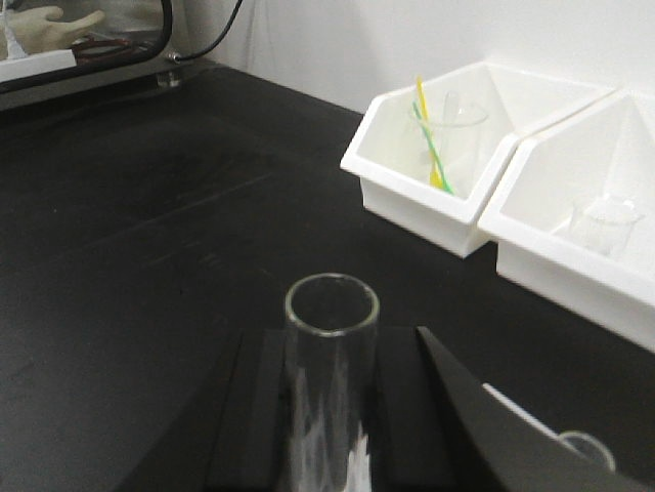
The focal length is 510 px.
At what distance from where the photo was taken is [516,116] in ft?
1.992

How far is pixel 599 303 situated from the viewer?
15.44 inches

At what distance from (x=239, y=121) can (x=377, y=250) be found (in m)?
0.398

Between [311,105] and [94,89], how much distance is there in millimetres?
355

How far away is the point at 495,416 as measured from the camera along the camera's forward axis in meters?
0.076

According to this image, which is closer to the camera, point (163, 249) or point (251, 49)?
point (163, 249)

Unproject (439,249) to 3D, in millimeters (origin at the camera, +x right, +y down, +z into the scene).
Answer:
(109, 18, 500)

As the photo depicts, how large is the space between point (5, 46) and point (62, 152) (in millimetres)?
267

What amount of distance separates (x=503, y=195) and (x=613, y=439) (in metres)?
0.188

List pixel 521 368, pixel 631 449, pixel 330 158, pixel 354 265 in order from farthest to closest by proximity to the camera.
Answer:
pixel 330 158
pixel 354 265
pixel 521 368
pixel 631 449

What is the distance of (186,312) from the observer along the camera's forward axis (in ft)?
1.393

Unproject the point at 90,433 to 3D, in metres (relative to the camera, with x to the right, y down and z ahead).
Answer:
(-0.152, 0.129, 0.327)

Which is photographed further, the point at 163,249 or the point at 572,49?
the point at 572,49

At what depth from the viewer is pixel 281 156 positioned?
27.10 inches

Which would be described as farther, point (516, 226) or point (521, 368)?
point (516, 226)

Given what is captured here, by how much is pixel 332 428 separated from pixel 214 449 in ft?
0.100

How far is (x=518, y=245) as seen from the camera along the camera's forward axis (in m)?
0.403

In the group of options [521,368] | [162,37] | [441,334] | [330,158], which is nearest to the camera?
[521,368]

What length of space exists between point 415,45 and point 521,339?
0.451 metres

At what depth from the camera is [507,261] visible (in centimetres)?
44.3

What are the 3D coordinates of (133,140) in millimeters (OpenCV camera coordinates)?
(-279, -128, 730)

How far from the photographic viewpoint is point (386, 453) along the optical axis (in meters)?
0.076

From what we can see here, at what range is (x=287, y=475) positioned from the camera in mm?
85
